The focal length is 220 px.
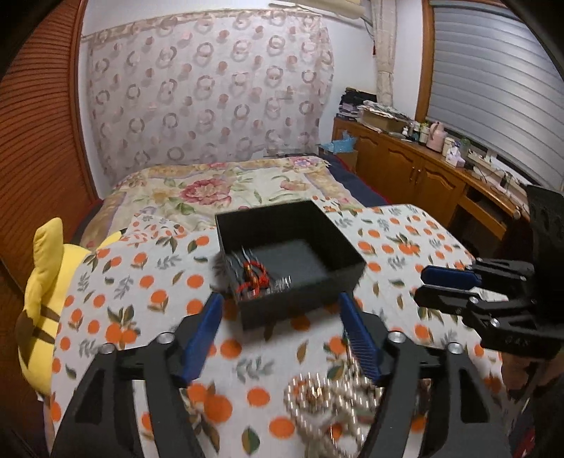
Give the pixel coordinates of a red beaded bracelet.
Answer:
(255, 278)

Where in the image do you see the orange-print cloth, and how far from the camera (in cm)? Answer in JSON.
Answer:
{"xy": [148, 292], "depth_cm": 21.9}

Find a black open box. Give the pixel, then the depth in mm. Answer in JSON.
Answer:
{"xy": [347, 243], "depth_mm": 225}

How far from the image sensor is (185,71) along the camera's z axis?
1280 millimetres

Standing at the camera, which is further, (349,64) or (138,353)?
(349,64)

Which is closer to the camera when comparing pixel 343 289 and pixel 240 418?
pixel 240 418

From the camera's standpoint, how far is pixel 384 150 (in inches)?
59.04

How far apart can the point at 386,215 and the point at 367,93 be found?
6.535ft

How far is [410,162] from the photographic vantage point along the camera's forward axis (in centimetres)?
129.2

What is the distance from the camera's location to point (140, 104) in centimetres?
129.9

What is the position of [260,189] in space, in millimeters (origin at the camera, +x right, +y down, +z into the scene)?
(-104, -247, 1048)

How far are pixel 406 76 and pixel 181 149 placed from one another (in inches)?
88.36

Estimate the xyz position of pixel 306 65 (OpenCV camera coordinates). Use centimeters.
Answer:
(23.5, -163.5, 153.6)

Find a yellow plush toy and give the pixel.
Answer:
(42, 282)

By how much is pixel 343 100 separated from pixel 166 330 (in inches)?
93.56

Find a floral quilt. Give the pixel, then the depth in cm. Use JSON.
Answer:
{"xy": [219, 190], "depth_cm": 101.6}

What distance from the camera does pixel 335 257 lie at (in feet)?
0.82

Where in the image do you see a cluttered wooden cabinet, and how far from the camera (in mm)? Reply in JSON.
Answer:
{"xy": [416, 169], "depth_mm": 1254}

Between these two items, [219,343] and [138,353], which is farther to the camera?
[219,343]

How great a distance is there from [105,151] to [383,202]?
2279mm

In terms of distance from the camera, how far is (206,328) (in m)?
0.09

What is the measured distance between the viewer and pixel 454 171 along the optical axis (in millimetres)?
959

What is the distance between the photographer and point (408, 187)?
1357 millimetres
